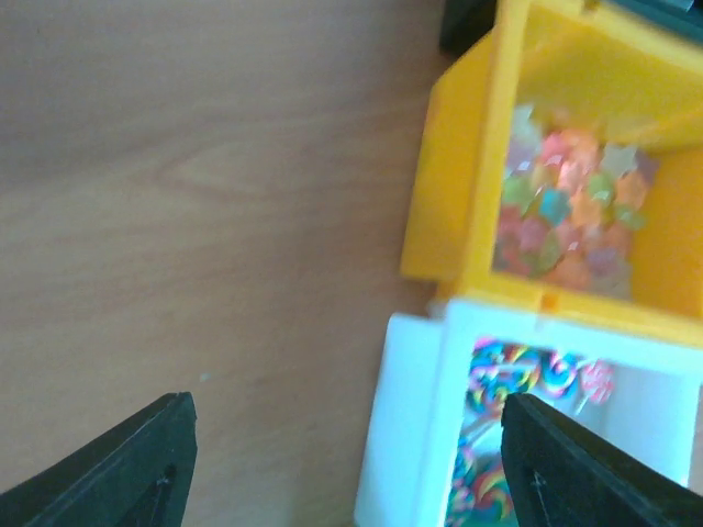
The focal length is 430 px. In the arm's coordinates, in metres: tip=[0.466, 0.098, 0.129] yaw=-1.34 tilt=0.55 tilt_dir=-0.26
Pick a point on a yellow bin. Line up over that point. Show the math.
Yellow bin: at (626, 77)
Spot straight below the gripper: (285, 350)
Offset right in the image ~ 0.139 m
Offset up in the image ~ 0.120 m
Image right, in the arm's axes = (cos(yaw), sin(yaw)) = (cos(-1.34), sin(-1.34)) = (0.229, -0.973)
Image up, in the arm's axes = (-sin(yaw), cos(yaw)) = (0.973, 0.229)
Move = offset right * image right + offset up * image up = 0.139 * (0.229, -0.973) + 0.120 * (0.973, 0.229) = (0.149, -0.108) m
Target = tip + move = (0.466, 0.098) + (0.149, -0.108) = (0.615, -0.010) m
Length of the move = sqrt(0.149**2 + (-0.108)**2) = 0.184 m
Already lined up (within 0.02 m)? 0.184 >= 0.02, so no
